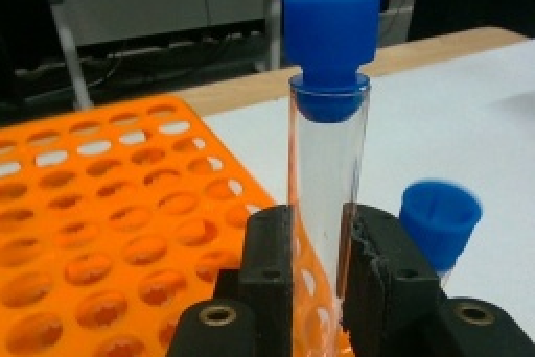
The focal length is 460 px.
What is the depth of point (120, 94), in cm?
175.0
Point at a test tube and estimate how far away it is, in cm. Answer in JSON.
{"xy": [329, 15], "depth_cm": 5.8}
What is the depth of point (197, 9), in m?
1.624
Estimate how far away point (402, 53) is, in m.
0.530
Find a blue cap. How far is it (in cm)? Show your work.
Position in the image: (439, 213)
Opposite edges: (402, 205), (467, 239)
Size in pixels = sqrt((467 - 402)**2 + (239 - 205)**2) = 73 px
True size ~ 1.5 cm
Distance from the camera = focal length * true size / size in pixels = 460 * 1.5 / 73 = 9.5 cm
